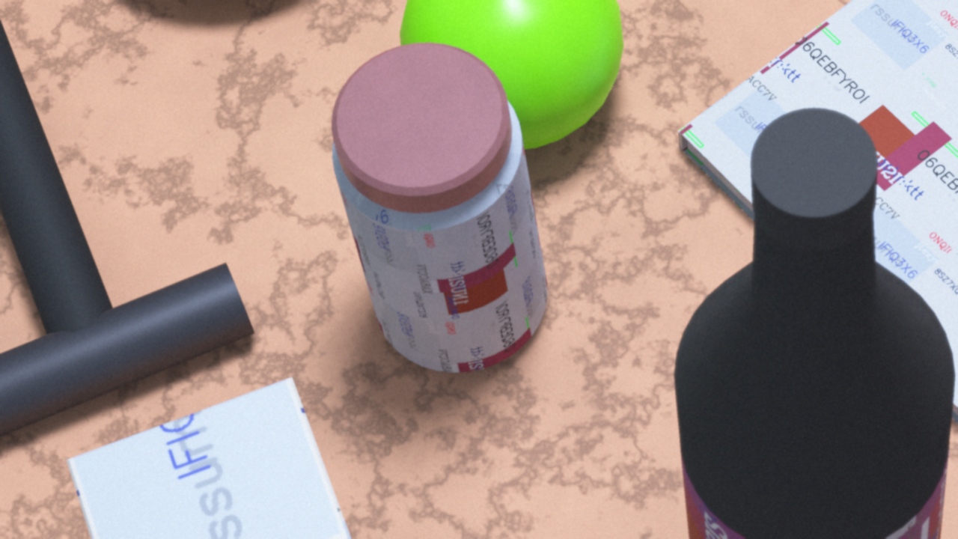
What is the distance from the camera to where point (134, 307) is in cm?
100.2

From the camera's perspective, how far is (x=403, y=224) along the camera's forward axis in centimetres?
91.0

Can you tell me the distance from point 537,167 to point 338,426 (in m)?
0.121

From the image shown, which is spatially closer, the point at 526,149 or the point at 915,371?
the point at 915,371

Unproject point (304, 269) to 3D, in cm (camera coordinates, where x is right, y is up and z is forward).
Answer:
(-6.2, 0.0, 103.1)

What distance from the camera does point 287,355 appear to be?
3.331ft

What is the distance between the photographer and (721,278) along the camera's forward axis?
1.012m

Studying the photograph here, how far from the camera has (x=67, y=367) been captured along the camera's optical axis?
39.12 inches

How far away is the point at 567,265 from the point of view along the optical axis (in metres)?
1.021

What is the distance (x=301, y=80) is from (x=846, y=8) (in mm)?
201

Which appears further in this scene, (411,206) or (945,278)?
(945,278)

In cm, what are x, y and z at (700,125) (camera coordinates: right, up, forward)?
(7.9, 5.1, 102.8)

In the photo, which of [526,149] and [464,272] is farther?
[526,149]

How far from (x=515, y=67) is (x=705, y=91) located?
9.3 centimetres

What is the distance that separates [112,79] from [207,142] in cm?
4.7

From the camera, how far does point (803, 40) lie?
40.95 inches

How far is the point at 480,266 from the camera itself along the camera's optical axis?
0.938 meters
